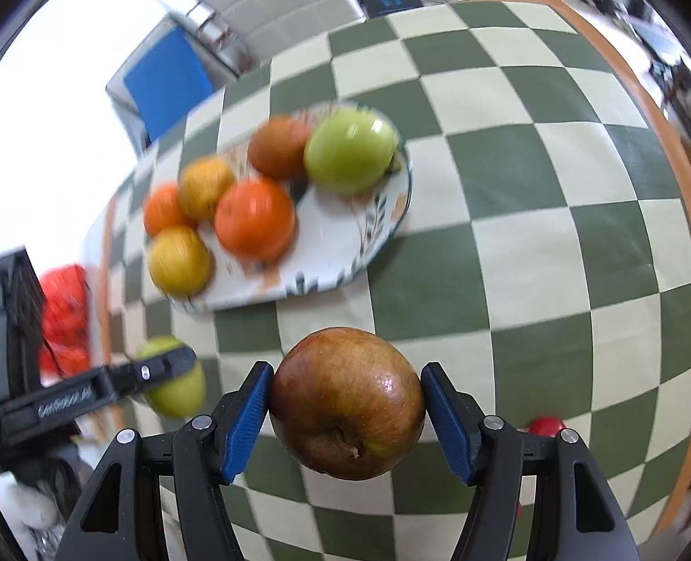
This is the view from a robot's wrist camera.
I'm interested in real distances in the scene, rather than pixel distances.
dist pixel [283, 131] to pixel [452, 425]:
20.0 cm.
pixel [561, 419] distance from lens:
13.5 cm.
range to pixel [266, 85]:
27.0 cm.
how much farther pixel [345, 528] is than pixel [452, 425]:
10.9 cm.
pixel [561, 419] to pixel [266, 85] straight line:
43.9 cm.
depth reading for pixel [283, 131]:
17.8 cm.
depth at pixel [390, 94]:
20.9 cm.
